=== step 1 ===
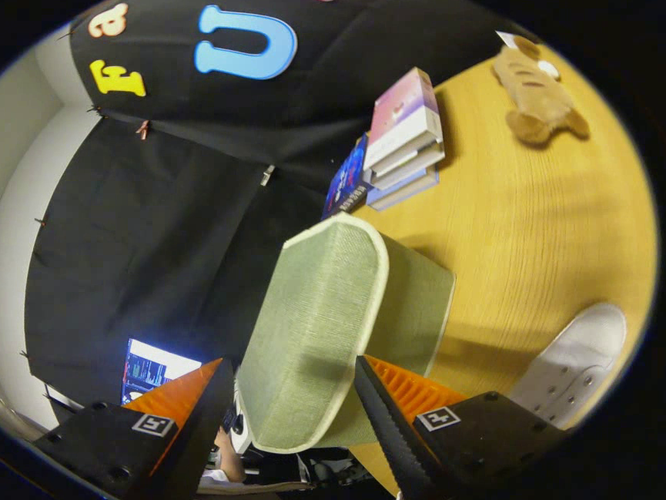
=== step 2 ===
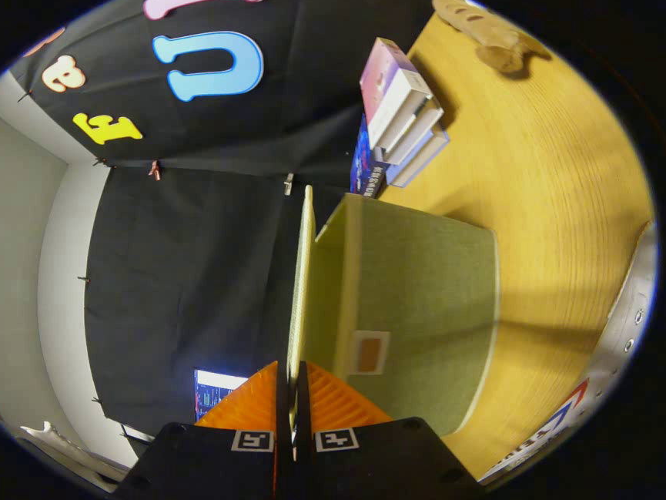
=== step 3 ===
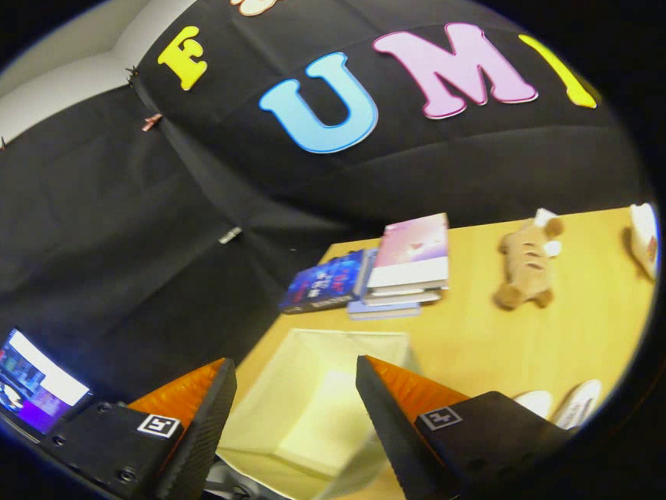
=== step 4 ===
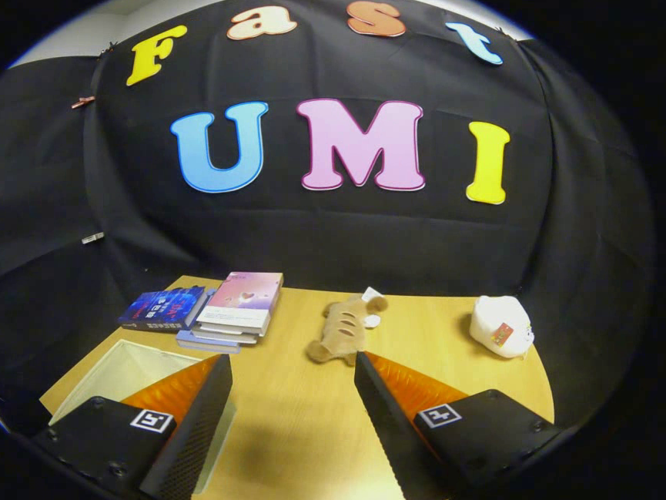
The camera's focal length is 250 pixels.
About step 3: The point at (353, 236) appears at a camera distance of 92.9 centimeters.
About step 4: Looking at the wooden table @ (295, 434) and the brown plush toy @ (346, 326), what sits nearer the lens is the wooden table.
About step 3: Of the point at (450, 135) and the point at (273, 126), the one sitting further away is the point at (273, 126).
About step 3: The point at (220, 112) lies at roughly 73.9 centimeters from the camera.
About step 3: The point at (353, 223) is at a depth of 89.0 centimeters.
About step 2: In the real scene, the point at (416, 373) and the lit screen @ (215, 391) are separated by 91.0 centimeters, point to point.
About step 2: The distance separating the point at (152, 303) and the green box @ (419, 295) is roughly 119.5 centimeters.
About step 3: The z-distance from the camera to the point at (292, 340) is 36.7 centimeters.
